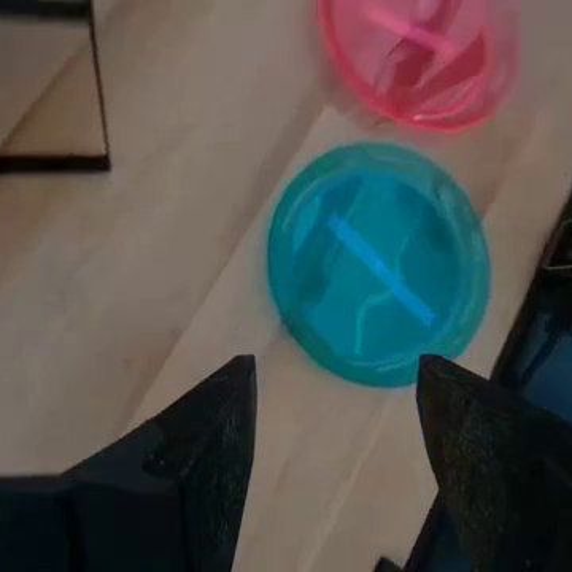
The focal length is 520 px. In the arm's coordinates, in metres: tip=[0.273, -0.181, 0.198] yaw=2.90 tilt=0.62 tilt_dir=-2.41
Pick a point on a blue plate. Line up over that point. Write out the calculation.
Blue plate: pixel (378, 259)
Going straight down, the gripper lands at: (184, 373)
Gap right in the image ≈ 0.124 m
Gap up in the image ≈ 0.074 m
Image right, in the arm's axes = (cos(yaw), sin(yaw)) = (cos(2.90), sin(2.90)) = (-0.971, 0.239)
Image up, in the arm's axes = (-sin(yaw), cos(yaw)) = (-0.239, -0.971)
Move = gap right · image right + gap up · image up = 0.124 · (-0.971, 0.239) + 0.074 · (-0.239, -0.971) = (-0.138, -0.042) m
Target = tip + move = (0.273, -0.181) + (-0.138, -0.042) = (0.135, -0.223) m
Length of the move = √((-0.138)² + (-0.042)²) = 0.144 m
Lined up to begin with (within 0.02 m)? 0.144 ≥ 0.02, so no
